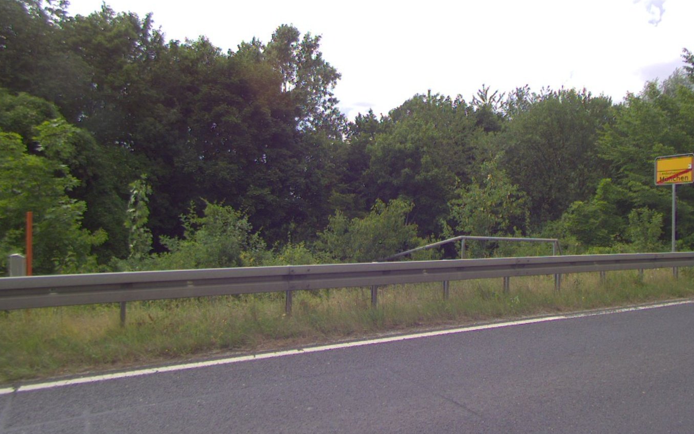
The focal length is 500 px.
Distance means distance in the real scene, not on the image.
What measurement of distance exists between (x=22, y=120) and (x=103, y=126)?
7.37 metres

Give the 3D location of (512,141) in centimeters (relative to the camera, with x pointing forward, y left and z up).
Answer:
(2459, -821, 360)

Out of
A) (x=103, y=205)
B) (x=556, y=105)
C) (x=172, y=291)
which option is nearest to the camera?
(x=172, y=291)

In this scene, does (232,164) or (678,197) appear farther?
(232,164)

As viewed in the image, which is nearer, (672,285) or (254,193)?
(672,285)

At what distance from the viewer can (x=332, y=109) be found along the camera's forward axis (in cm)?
3640

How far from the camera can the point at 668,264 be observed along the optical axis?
11.3m

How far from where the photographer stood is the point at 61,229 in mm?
9972

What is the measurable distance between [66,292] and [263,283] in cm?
206

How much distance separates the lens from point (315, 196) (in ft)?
96.3

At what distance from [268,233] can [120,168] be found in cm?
1479

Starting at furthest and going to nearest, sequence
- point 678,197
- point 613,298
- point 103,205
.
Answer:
point 103,205 → point 678,197 → point 613,298

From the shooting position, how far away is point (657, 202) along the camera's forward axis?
18.0 m

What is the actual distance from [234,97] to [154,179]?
225 inches

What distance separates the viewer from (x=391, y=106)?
36562 mm

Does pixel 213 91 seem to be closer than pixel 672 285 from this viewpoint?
No

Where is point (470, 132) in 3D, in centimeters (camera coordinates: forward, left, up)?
(3006, -745, 491)

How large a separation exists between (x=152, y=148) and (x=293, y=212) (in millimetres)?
9197

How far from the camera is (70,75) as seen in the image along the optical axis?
22.6 metres

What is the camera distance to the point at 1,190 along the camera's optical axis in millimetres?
10548

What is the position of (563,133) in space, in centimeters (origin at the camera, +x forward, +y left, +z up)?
(2626, -1146, 428)

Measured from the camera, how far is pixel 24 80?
25.2 metres

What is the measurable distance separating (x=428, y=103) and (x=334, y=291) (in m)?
24.2
